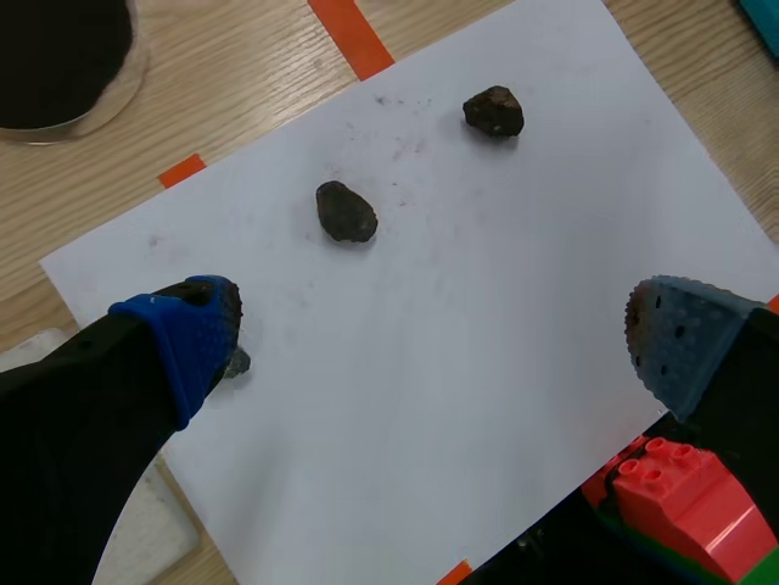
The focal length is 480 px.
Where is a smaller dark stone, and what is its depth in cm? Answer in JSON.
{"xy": [347, 216], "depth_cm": 19.9}
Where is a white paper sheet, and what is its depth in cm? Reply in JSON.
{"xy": [442, 383], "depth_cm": 21.2}
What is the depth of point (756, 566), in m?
0.169
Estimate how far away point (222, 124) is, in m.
0.212
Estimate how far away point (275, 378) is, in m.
0.201
